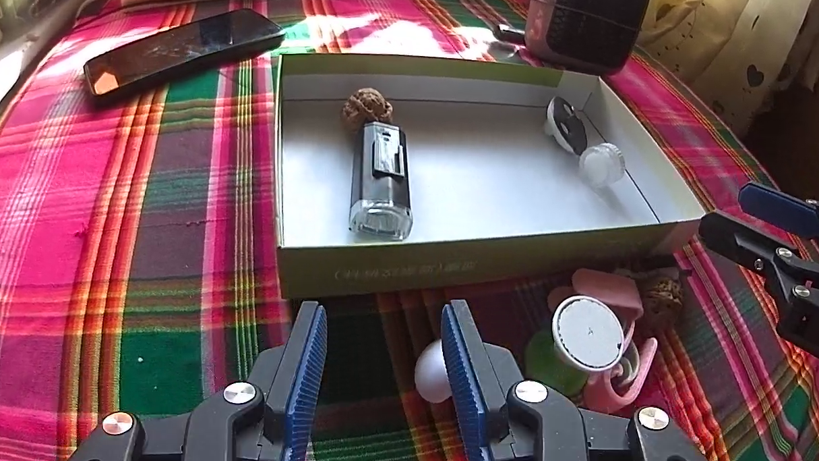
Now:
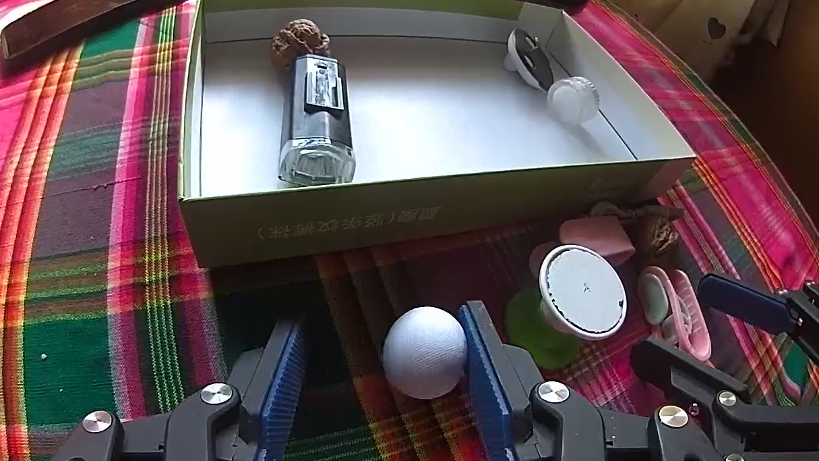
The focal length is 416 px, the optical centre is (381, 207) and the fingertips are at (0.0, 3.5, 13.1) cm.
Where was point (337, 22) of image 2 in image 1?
[398, 88]
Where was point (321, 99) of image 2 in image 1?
[386, 166]
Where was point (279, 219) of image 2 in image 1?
[351, 265]
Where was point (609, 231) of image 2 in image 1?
[617, 286]
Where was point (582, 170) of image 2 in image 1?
[599, 233]
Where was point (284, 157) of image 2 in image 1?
[355, 214]
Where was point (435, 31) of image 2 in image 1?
[483, 97]
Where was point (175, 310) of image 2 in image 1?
[260, 330]
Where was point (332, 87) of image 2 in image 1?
[395, 154]
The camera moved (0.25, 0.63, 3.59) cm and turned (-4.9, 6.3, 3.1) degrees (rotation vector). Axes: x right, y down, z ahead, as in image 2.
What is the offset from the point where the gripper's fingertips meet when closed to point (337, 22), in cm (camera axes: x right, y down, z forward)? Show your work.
In image 1: (398, 88)
Lens distortion: too large to triangulate
Depth by eye ≈ 22.2 cm
Right of the camera ≈ -2.6 cm
Down from the camera ≈ -10.6 cm
From the fingertips = (right, down, depth) - fingertips = (-2.6, -10.6, 22.2) - (0.0, 3.5, 13.1) = (-2.6, -14.1, 9.1) cm
If I closed now, would that point be between the fingertips? no
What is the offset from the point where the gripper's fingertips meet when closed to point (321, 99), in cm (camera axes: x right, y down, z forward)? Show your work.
In image 1: (386, 166)
Lens distortion: too large to triangulate
Depth by eye ≈ 15.9 cm
Right of the camera = (x - centre x) · depth / focal length = (321 - 381) · 15.9 / 416 = -2.3 cm
Down from the camera = (y - centre y) · depth / focal length = (99 - 207) · 15.9 / 416 = -4.1 cm
From the fingertips = (right, down, depth) - fingertips = (-2.3, -4.1, 15.9) - (0.0, 3.5, 13.1) = (-2.3, -7.6, 2.8) cm
If I closed now, would that point be between the fingertips? no
